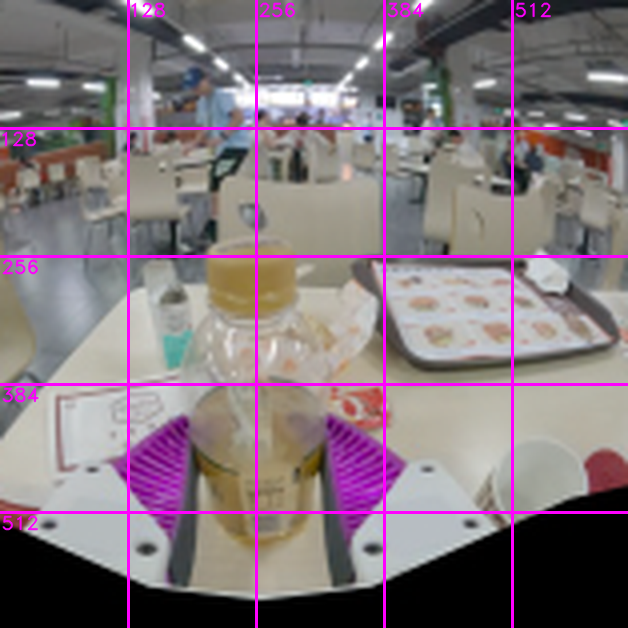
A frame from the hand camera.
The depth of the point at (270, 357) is 10 cm.
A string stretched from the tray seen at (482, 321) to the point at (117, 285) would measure 249 cm.
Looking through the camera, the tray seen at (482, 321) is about 42 cm away.
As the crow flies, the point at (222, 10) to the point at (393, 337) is 630 cm.
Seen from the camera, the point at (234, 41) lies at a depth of 538 cm.
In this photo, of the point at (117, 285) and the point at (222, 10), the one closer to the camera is the point at (117, 285).
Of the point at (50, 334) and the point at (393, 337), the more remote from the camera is the point at (50, 334).
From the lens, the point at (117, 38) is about 401 cm away.
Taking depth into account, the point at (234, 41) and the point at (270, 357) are 777 cm apart.
